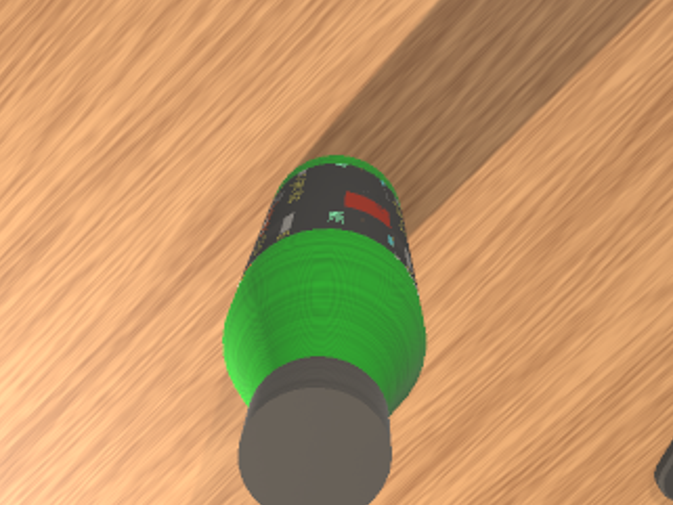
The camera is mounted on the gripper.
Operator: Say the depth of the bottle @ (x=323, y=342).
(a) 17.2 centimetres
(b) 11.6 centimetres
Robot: (a)
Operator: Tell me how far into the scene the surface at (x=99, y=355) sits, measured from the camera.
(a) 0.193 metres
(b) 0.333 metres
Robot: (b)
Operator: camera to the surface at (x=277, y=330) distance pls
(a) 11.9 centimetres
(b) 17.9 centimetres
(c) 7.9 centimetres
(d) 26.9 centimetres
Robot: (b)
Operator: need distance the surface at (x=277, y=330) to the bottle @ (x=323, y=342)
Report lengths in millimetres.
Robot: 13 millimetres
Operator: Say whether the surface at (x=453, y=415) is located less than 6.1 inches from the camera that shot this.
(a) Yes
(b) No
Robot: (b)
